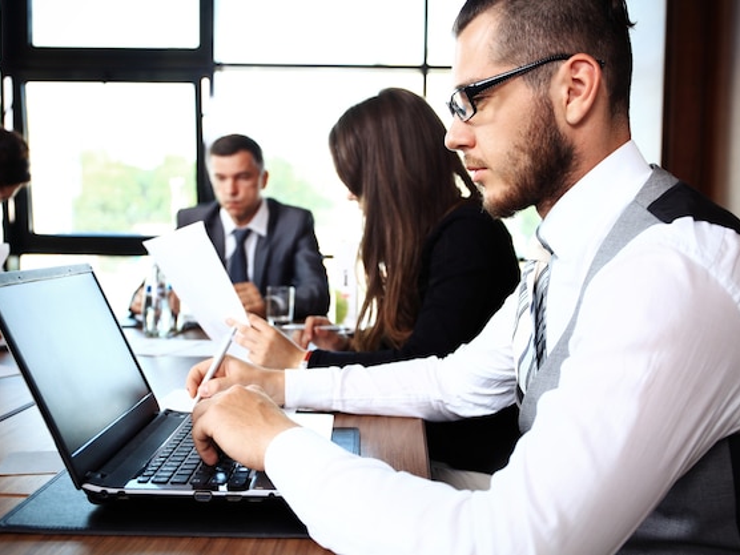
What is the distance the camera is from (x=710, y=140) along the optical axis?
3.98m

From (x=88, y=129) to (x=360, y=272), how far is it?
2898 mm

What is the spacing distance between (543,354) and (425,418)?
439 millimetres

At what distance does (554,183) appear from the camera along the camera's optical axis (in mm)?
1082

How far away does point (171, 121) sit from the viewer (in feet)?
15.1

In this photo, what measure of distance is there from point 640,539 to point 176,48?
168 inches

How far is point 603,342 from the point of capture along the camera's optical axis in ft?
2.45

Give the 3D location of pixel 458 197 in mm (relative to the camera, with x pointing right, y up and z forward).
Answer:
(226, 204, 1992)

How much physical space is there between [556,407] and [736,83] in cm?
349

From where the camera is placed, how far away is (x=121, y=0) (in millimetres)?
4557

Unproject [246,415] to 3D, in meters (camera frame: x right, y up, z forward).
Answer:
(-0.15, -0.17, 0.95)

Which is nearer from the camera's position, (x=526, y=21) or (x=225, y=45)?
(x=526, y=21)

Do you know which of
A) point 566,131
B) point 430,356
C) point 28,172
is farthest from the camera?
point 28,172

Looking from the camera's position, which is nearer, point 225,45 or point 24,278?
point 24,278

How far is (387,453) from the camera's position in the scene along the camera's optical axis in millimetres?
1156

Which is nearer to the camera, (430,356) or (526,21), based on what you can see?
(526,21)

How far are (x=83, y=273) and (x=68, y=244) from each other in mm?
3640

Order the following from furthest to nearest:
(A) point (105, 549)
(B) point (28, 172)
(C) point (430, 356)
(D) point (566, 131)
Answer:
(B) point (28, 172)
(C) point (430, 356)
(D) point (566, 131)
(A) point (105, 549)

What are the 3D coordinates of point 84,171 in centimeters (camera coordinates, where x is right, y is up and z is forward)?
(-170, 64, 466)

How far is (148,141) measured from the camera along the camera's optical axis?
4.62m

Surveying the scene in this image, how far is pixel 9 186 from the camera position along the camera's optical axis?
2672 mm

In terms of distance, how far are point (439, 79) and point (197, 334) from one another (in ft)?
8.57

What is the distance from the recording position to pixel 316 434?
2.94ft
